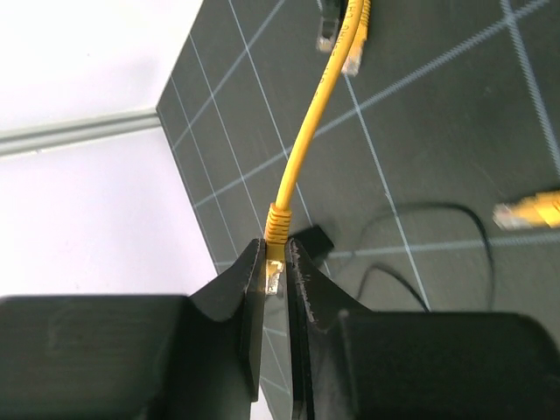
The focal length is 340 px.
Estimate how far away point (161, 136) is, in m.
0.639
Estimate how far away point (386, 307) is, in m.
0.286
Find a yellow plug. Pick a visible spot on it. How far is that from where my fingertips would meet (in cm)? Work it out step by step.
Where the fingertips would meet: at (274, 251), depth ~ 14.9 cm
Yellow plug: at (539, 210), depth ~ 16.4 cm
Ahead = object depth - fingertip depth = 16.4 - 14.9 = 1.5 cm
Right of the fingertips ~ 12.8 cm
Down from the fingertips ~ -1.8 cm
Straight-line distance = sqrt(ahead**2 + right**2 + down**2) = sqrt(1.5**2 + 12.8**2 + (-1.8)**2) = 13.0 cm
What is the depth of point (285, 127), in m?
0.321
